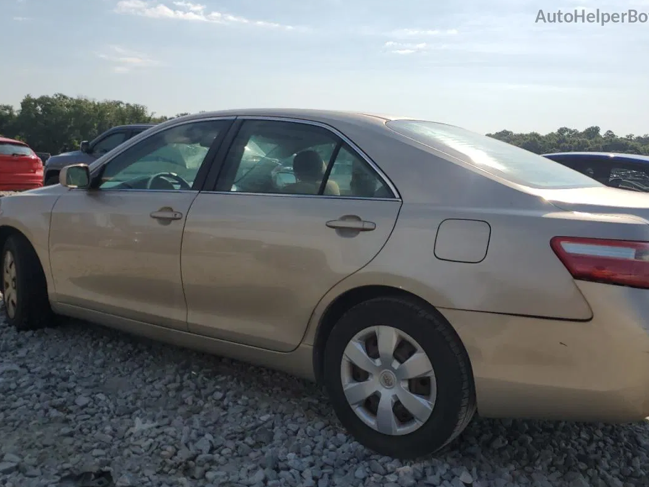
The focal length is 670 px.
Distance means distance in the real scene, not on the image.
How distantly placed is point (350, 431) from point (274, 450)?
37 centimetres

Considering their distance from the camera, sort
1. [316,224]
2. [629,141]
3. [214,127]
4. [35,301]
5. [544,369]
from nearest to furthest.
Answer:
[544,369] → [316,224] → [214,127] → [35,301] → [629,141]

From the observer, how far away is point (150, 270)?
389 cm

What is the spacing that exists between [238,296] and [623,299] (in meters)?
1.87

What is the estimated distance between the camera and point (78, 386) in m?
3.87

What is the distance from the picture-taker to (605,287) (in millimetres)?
2492

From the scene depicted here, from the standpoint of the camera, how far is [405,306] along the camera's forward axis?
290 cm

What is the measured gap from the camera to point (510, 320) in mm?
2659

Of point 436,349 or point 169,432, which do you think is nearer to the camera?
point 436,349

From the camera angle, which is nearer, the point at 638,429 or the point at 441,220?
the point at 441,220

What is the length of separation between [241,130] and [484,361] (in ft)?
6.27

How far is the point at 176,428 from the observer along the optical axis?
337 centimetres

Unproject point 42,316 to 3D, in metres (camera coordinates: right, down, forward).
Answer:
(-2.00, 0.52, 4.78)

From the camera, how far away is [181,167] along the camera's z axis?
3995 millimetres

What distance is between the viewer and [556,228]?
2.61 m

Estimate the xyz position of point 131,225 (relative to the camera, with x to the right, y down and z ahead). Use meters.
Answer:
(-1.14, -0.10, 3.99)

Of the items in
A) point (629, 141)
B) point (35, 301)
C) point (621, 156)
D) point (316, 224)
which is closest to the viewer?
point (316, 224)

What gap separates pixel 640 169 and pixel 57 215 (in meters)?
5.44

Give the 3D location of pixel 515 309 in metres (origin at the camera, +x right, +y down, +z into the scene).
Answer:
(0.76, 0.26, 2.64)

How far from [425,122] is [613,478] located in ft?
6.69

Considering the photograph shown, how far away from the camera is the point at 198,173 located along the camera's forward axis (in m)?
3.85

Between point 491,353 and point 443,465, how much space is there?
0.62m
